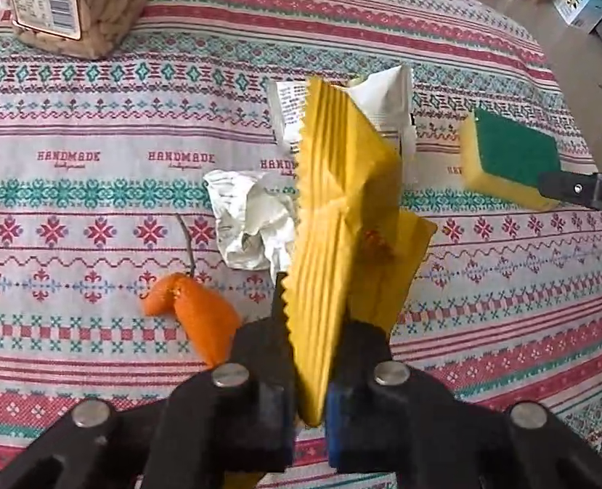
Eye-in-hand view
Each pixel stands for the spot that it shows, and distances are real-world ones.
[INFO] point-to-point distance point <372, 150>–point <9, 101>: 27 cm
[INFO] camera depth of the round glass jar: not visible
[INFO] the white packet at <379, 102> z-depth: 26 cm
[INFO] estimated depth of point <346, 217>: 9 cm
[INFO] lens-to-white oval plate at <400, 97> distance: can't see any white oval plate
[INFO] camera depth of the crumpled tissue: 21 cm
